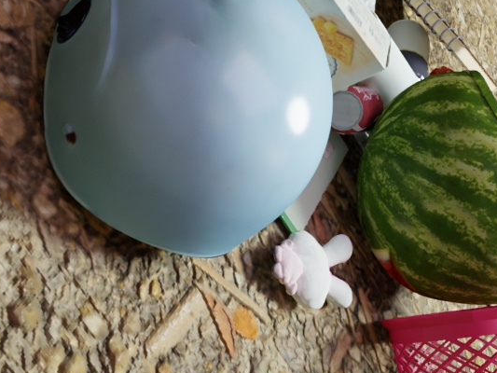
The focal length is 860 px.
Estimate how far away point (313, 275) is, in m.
0.790
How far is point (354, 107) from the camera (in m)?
0.931
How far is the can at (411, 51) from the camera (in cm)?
114.8
